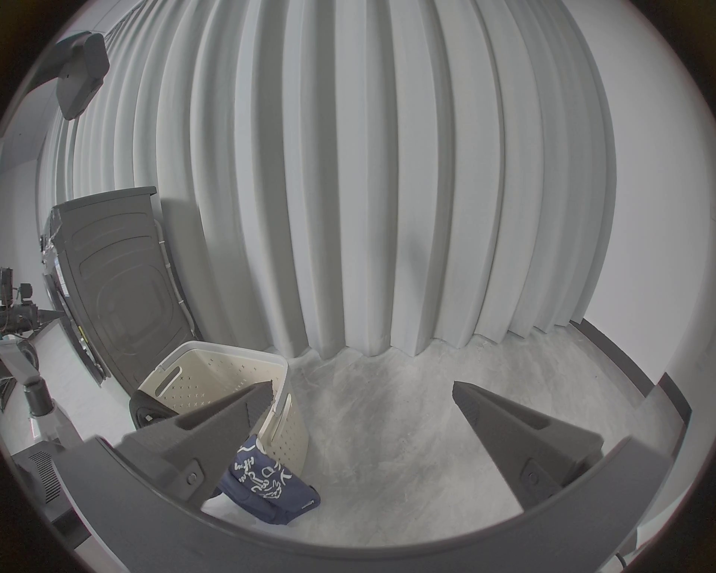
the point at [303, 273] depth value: 0.72 meters
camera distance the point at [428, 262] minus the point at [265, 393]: 0.57 meters
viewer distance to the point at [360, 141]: 0.52 meters
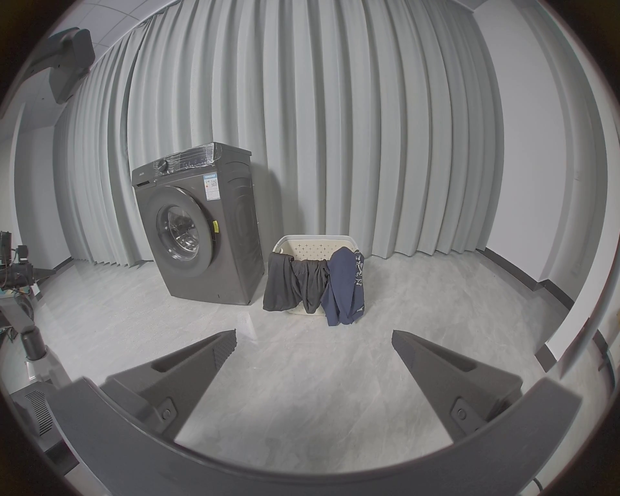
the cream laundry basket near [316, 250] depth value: 0.93 meters
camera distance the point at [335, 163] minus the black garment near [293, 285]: 0.35 meters
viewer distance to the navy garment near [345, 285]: 0.66 meters
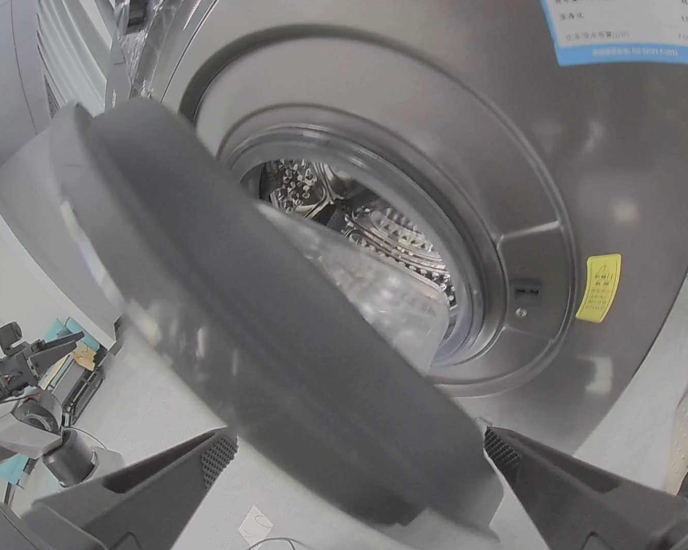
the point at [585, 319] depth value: 0.13 meters
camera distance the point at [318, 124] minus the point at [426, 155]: 0.02 meters
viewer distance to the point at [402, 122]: 0.13 meters
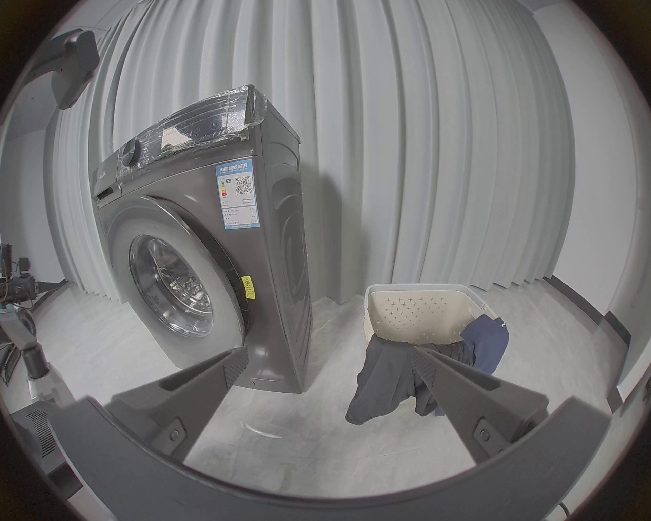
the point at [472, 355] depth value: 0.30 meters
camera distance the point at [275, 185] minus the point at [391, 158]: -0.34 meters
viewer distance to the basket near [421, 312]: 0.58 meters
